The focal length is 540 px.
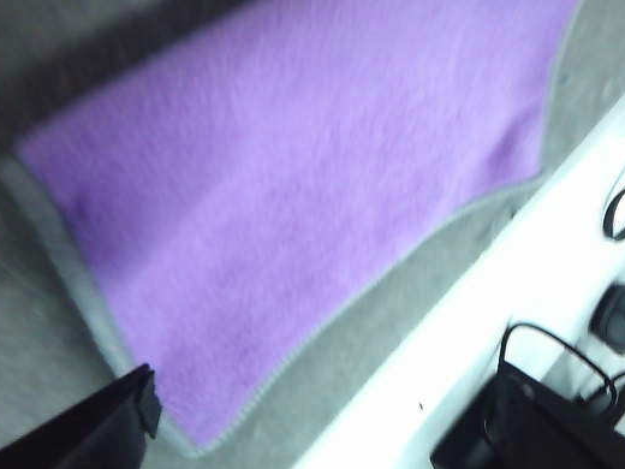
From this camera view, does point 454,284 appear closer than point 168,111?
No

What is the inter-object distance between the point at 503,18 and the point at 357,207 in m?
0.092

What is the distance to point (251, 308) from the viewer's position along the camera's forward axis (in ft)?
0.618

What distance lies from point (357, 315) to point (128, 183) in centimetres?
14.3

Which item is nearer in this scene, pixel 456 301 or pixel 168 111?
pixel 168 111

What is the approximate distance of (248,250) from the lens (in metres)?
0.177

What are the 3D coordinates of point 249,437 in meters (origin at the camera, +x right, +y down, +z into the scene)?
(-0.026, 0.085, 0.229)

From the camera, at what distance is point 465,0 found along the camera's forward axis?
192 mm

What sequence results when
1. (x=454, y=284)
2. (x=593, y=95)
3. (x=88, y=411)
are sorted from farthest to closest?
(x=593, y=95), (x=454, y=284), (x=88, y=411)

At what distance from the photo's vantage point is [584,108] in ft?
1.065

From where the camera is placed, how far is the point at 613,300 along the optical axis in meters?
0.483

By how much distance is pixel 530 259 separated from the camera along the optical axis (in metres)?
0.351

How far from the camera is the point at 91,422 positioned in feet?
0.309

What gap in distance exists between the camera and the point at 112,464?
99 millimetres

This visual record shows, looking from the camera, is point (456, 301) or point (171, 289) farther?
point (456, 301)

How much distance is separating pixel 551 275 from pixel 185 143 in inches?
12.67

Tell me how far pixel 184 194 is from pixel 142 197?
1.3 cm

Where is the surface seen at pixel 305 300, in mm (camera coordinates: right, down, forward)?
(-3, 25, 208)

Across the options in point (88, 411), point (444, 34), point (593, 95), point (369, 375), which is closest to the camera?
point (88, 411)

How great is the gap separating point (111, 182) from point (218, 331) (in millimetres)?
70

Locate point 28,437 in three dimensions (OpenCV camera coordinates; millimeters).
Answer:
(-46, 33, 90)

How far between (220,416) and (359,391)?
0.105 metres

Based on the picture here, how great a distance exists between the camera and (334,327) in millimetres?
240
